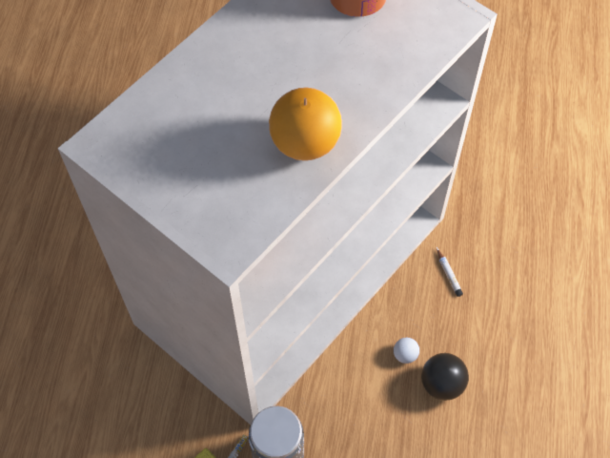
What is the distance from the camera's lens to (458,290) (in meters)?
1.518

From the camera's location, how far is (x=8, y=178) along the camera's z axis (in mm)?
1633

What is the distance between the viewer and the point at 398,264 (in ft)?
5.049

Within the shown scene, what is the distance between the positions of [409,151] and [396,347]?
35.2cm

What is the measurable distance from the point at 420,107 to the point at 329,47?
0.213m

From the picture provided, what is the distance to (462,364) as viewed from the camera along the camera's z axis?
1.408 metres

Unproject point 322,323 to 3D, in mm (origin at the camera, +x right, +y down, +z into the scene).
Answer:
(28, 150, 1491)

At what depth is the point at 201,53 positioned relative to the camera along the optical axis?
111.2 centimetres

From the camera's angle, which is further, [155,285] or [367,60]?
[155,285]

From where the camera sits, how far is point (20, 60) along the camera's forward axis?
175.2cm

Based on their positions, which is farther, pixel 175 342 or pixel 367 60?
pixel 175 342

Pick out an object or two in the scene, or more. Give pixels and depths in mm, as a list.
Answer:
- ball [406, 350]: 1442 mm
- jar [276, 434]: 1285 mm

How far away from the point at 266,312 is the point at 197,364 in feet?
0.928

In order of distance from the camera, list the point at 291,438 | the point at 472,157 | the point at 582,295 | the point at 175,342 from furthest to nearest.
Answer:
1. the point at 472,157
2. the point at 582,295
3. the point at 175,342
4. the point at 291,438

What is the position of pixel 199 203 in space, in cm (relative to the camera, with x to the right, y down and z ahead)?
(-11.3, -2.7, 101.7)

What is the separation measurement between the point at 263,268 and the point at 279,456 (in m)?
0.280

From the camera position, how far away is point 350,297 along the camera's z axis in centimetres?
151.2

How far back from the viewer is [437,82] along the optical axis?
4.257 feet
